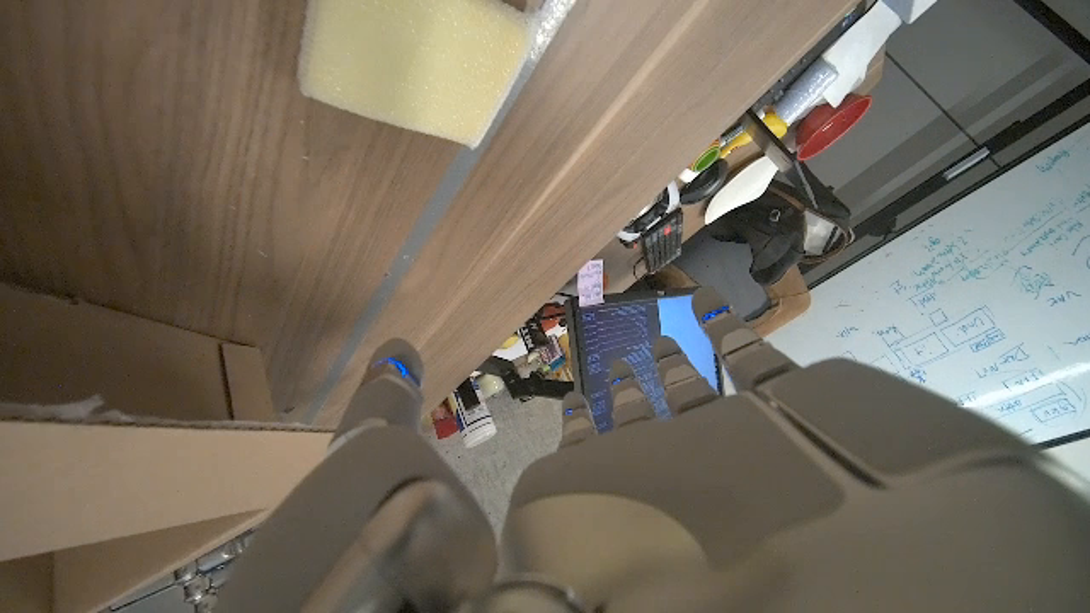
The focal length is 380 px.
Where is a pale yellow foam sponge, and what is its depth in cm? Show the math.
Position in the image: (411, 62)
Edge pixels: (308, 25), (513, 81)
Apparent span = sqrt((513 - 308)^2 + (81 - 25)^2) = 213 px
Real span ≈ 10.1 cm
Depth = focal length * real span / apparent span = 380 * 10.1 / 213 = 18.0 cm
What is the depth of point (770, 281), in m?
1.34
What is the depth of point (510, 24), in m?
0.19
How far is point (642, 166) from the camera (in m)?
0.39
